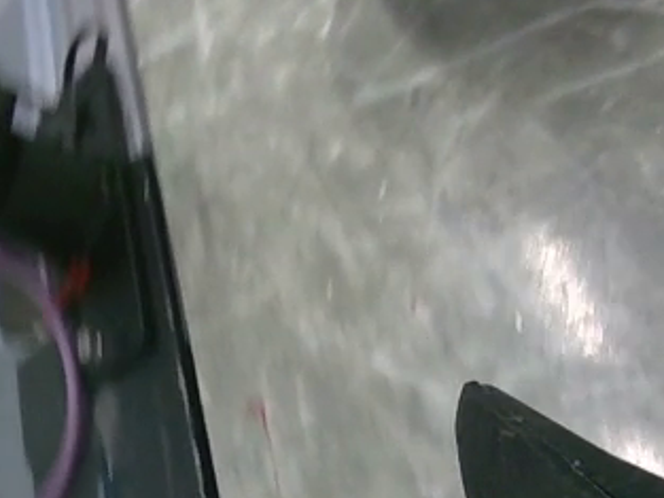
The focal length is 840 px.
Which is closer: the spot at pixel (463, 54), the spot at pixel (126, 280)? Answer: The spot at pixel (463, 54)
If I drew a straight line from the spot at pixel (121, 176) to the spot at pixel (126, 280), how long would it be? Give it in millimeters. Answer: Approximately 63 mm
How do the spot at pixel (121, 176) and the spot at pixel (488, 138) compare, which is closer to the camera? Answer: The spot at pixel (488, 138)
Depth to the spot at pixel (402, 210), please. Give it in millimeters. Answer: Approximately 327 mm
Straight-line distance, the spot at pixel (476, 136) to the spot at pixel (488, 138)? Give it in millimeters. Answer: Approximately 6 mm
